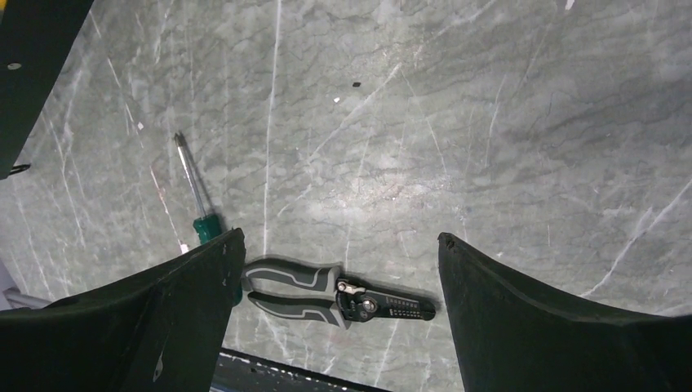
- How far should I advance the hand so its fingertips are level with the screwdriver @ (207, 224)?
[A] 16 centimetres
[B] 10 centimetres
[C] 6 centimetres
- [B] 10 centimetres
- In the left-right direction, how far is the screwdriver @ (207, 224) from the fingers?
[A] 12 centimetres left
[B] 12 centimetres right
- [A] 12 centimetres left
